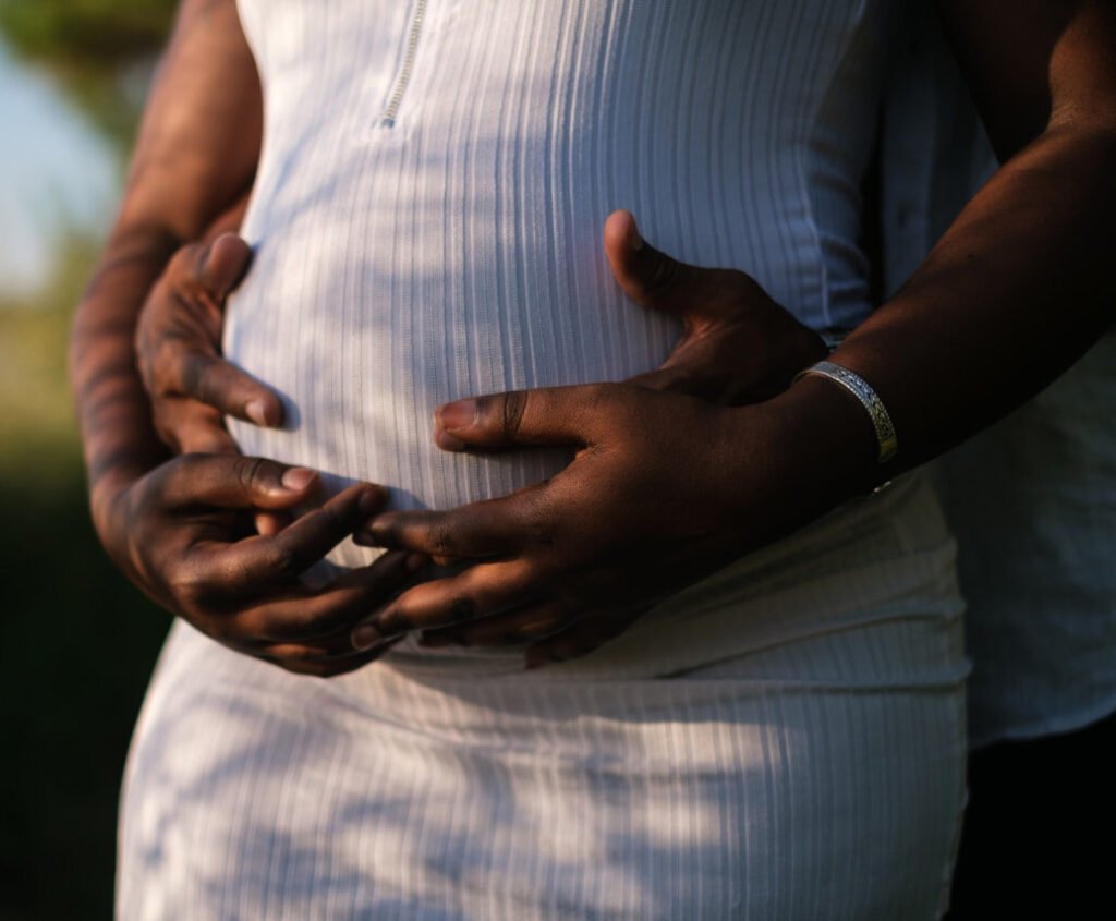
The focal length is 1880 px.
Where along the depth axis is the silver bracelet at 865,401, counting from the camera?
[A] 9.8 inches
[B] 5.6 inches
[C] 29.1 inches
[D] 16.8 inches
Answer:
C
What depth would a depth sensor at the camera report for the spot at 341,625?
[A] 31.1 inches
[B] 50.3 inches
Answer:
A
What's the distance between the spot at 370,269 and the silver bracelet at 865,401?
[A] 5.7 inches
[B] 8.5 inches
Answer:
B
How far from the camera would you say the spot at 339,627 is?
[A] 52.1 inches
[B] 18.6 inches
[C] 31.2 inches
[D] 87.2 inches
Answer:
C
